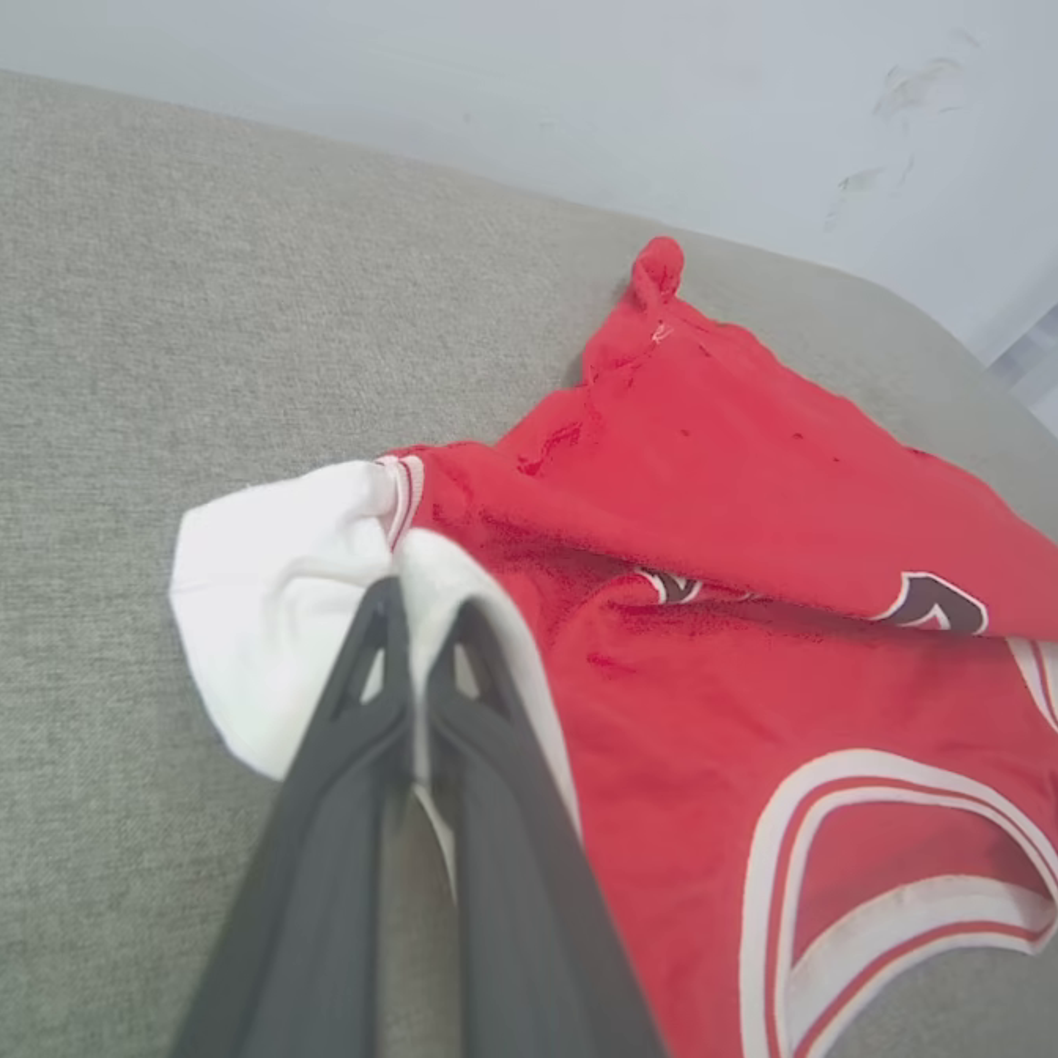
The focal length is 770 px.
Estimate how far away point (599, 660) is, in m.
0.229
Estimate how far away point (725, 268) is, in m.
0.491
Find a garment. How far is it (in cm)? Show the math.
Location: (869, 734)
Endpoints: (421, 448), (1040, 944)
Span in pixels = √((1040 − 421)² + (944 − 448)²) = 793 px
Actual span ≈ 26.2 cm
Depth = focal length × actual span ÷ span in pixels = 770 × 26.2 ÷ 793 = 25.4 cm
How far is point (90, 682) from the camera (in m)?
0.172
